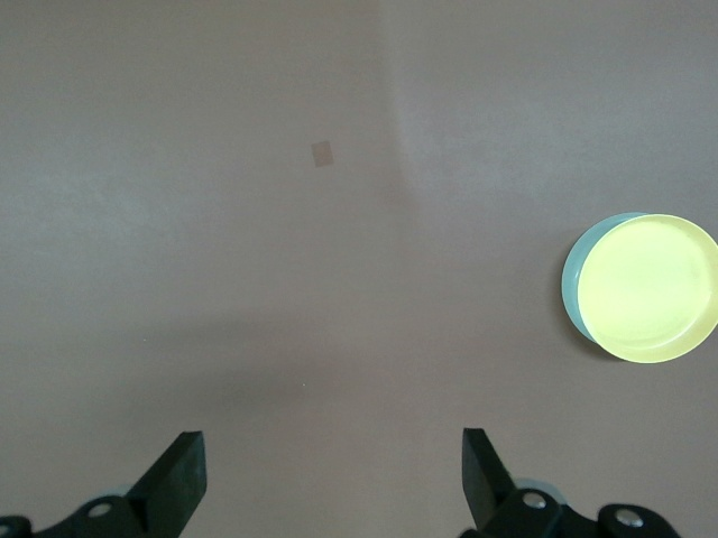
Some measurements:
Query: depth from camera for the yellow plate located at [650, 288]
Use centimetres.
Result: approximately 54.8 cm
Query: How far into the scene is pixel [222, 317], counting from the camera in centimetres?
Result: approximately 57.1 cm
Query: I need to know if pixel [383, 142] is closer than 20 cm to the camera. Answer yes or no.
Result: no
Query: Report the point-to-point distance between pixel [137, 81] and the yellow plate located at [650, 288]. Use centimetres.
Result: approximately 69.8 cm
